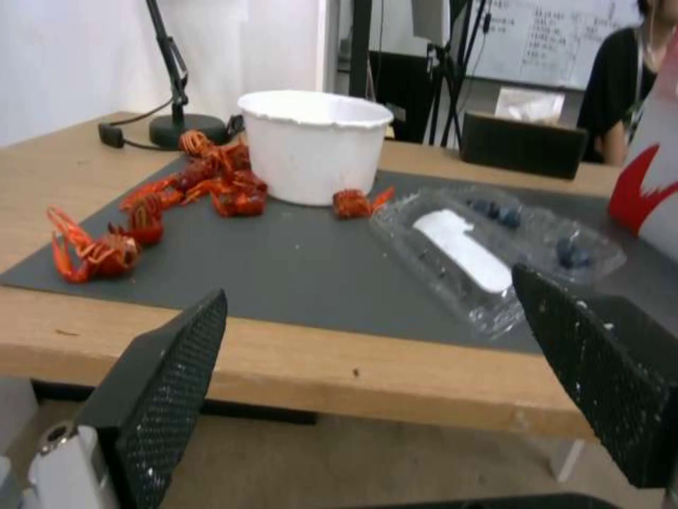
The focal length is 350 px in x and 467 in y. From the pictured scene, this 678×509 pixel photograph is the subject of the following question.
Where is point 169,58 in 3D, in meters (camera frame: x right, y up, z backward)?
(-0.323, 0.289, -0.660)

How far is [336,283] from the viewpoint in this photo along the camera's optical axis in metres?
0.340

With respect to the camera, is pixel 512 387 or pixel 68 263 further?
pixel 68 263

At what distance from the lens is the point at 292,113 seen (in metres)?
0.600

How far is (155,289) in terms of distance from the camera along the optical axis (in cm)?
30.8

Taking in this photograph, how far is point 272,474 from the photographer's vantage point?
3.437ft

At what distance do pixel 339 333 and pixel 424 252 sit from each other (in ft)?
0.450

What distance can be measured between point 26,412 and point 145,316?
3.985 feet

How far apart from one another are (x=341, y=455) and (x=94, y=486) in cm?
114.7

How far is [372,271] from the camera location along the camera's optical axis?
0.362 meters

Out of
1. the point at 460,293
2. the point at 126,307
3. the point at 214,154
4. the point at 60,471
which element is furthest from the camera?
the point at 214,154

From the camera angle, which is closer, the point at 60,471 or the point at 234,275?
the point at 60,471

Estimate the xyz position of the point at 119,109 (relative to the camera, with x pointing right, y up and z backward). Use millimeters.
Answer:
(-532, 274, -838)

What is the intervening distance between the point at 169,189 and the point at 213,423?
2.910 ft

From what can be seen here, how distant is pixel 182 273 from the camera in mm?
328

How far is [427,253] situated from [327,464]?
2.881 ft

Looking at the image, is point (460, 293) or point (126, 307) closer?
point (126, 307)

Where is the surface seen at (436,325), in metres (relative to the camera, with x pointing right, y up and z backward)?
(0.087, -0.044, -0.302)

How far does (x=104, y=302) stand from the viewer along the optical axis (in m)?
0.289

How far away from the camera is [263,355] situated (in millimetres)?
259

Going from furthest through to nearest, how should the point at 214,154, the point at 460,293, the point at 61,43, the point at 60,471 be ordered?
the point at 61,43
the point at 214,154
the point at 460,293
the point at 60,471

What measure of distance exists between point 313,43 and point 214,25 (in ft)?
0.764

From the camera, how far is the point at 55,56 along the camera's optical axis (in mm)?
802
